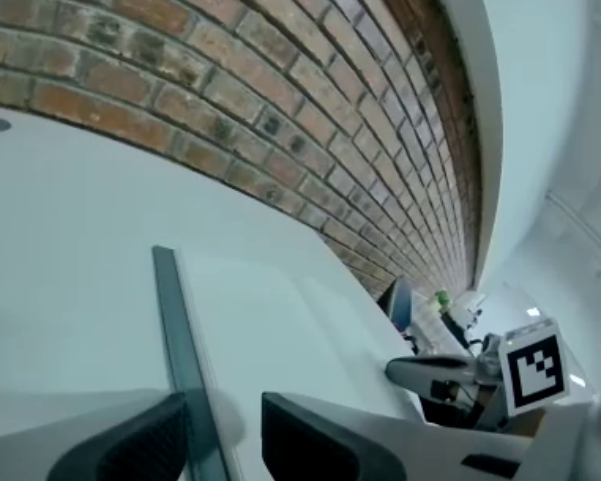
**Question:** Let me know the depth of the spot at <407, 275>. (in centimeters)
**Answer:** 154.7

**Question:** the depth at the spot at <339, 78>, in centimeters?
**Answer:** 49.1

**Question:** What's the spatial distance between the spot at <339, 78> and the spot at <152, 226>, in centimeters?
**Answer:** 50.1

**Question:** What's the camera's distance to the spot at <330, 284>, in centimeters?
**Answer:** 40.5

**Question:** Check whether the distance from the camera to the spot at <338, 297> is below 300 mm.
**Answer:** no

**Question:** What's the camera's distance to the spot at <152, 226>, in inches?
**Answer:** 7.3

